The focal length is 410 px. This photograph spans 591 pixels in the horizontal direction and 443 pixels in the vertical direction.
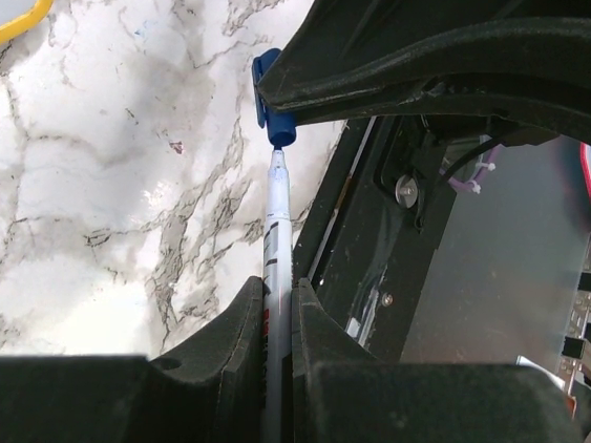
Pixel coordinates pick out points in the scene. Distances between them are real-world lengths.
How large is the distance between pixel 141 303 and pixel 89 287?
3.0 cm

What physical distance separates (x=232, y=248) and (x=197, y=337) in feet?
0.590

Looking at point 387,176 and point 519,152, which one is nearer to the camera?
point 387,176

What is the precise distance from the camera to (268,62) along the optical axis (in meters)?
0.169

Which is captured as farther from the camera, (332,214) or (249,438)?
(332,214)

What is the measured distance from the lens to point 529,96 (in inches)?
4.62

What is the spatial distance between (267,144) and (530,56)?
200mm

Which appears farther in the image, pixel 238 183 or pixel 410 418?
pixel 238 183

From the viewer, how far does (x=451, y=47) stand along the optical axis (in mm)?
108

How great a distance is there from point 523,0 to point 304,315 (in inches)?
3.69

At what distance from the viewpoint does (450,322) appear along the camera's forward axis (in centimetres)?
42.6

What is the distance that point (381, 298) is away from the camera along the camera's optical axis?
0.357 meters

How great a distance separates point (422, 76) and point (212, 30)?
177 millimetres

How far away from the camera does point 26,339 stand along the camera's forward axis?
0.200 meters

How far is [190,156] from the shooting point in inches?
9.87

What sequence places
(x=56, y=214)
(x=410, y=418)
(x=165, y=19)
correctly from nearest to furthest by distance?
1. (x=410, y=418)
2. (x=56, y=214)
3. (x=165, y=19)

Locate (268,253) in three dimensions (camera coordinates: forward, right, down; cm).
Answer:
(13.7, -0.9, 1.1)

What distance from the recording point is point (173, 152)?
244 mm

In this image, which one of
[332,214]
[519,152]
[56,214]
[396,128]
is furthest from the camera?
[519,152]

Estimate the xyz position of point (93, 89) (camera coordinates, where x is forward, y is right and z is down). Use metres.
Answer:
(0.217, -0.106, -0.069)

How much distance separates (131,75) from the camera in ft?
0.749

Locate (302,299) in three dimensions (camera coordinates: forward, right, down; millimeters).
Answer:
(118, 2, 23)

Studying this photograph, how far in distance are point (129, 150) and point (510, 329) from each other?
493 mm
